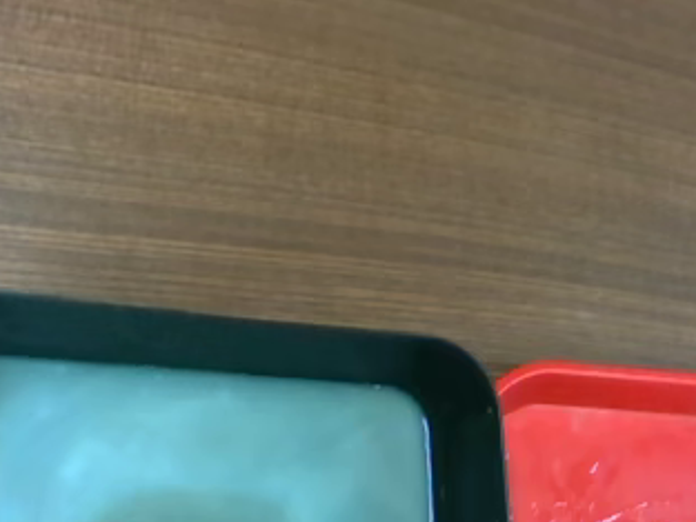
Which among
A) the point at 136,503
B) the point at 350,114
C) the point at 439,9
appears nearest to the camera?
the point at 136,503

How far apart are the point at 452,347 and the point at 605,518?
0.352 ft

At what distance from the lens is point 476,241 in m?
0.317

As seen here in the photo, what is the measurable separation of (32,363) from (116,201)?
0.228ft

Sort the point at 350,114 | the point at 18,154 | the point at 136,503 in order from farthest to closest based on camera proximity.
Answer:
the point at 350,114 → the point at 18,154 → the point at 136,503

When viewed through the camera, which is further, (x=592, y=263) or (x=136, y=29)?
(x=592, y=263)

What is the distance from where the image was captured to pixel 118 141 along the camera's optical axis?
10.96 inches

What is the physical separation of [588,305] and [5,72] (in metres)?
0.259

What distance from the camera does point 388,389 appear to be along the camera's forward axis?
0.887ft

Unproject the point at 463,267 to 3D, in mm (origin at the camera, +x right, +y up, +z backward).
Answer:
(49, -3, -310)

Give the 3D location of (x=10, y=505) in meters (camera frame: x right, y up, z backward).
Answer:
(-0.105, -0.076, -0.213)

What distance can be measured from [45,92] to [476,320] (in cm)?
19.3

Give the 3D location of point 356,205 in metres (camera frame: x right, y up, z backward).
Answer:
(0.003, 0.023, -0.304)

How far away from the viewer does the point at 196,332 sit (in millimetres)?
227

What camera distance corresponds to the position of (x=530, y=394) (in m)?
0.284

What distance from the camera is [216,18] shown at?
1.040ft

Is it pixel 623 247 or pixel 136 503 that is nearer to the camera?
pixel 136 503

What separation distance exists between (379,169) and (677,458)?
6.93 inches

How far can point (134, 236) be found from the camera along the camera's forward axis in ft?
0.871

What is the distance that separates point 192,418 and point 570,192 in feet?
0.680

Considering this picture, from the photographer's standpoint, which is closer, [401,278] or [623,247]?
[401,278]

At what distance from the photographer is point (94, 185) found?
268 mm

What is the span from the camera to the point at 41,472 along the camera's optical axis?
0.220m
